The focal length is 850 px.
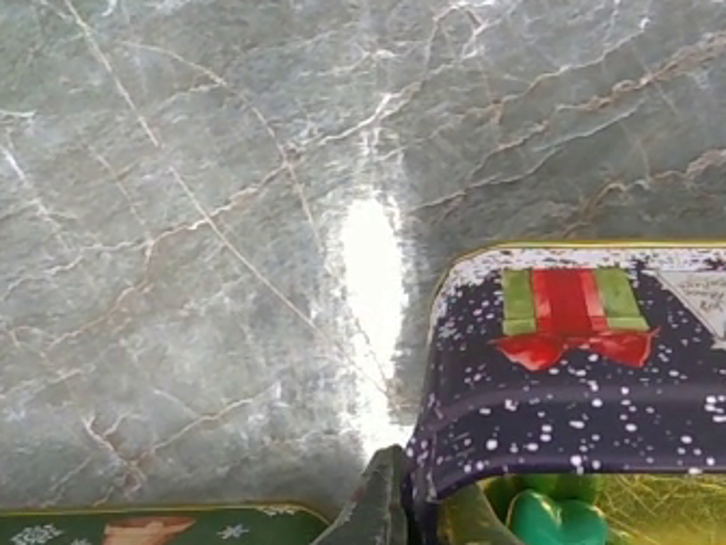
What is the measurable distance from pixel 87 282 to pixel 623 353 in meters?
0.14

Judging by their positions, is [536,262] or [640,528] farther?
[640,528]

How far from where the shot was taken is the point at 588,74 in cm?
18.0

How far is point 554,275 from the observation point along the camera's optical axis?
13.7cm

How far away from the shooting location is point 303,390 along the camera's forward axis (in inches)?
7.92

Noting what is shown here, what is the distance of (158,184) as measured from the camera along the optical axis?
0.652 feet

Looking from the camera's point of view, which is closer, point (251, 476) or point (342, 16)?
point (342, 16)

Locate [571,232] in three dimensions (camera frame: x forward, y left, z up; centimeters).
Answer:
(18.6, -4.6, 0.9)

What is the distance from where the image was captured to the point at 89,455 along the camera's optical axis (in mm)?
213

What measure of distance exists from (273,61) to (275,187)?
1.05 inches

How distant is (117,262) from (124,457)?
48 mm

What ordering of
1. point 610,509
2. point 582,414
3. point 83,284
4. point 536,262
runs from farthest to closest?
point 83,284, point 610,509, point 536,262, point 582,414

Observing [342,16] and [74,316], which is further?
[74,316]

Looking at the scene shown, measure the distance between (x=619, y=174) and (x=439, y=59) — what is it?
0.149ft

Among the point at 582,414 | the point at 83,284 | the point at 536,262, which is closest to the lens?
the point at 582,414

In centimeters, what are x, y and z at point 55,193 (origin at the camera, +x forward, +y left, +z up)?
(20.3, 7.0, 1.8)

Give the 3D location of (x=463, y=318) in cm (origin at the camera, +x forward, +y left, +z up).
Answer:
(12.8, -1.5, -0.7)

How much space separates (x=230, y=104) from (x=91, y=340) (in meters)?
0.07

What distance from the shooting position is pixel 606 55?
0.18 meters

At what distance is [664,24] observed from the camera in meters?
0.18

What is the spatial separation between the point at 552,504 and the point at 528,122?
0.265 ft

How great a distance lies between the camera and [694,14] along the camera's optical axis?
17.5 cm

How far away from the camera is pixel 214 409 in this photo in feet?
0.67
